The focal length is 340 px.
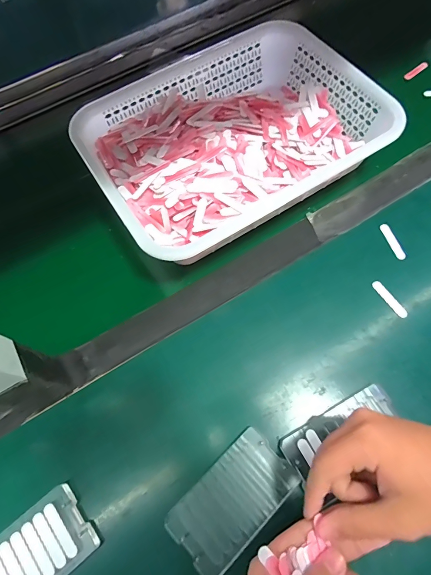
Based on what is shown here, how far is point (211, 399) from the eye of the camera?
0.372 metres

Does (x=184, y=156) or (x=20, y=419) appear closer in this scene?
(x=20, y=419)

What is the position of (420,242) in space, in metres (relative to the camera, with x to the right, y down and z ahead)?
(0.260, -0.057, 0.428)

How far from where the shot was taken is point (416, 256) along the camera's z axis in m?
0.420

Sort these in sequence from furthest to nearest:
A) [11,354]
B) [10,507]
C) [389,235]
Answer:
[389,235]
[10,507]
[11,354]

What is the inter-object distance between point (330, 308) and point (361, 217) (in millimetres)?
136

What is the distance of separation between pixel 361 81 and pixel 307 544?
509 mm

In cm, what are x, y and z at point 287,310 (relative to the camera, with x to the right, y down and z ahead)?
(8.4, 2.7, 39.5)

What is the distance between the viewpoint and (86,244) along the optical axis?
0.775 metres

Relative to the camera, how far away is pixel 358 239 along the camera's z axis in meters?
0.428

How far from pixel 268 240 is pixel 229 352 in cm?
15.2

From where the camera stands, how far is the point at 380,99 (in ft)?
1.396

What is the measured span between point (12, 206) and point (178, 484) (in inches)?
24.58

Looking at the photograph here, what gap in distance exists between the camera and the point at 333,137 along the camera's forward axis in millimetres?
486

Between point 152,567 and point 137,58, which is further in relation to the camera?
point 137,58

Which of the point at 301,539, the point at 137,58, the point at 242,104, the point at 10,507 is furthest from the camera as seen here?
the point at 137,58

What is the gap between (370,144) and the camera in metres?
0.437

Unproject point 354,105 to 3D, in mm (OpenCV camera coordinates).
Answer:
(188, -245, 457)

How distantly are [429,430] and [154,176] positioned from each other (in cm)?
37.6

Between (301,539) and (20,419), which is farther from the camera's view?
(20,419)

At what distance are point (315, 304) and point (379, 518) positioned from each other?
0.709 feet

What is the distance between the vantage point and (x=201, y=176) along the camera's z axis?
0.405m

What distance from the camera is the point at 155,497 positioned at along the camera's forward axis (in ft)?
1.075
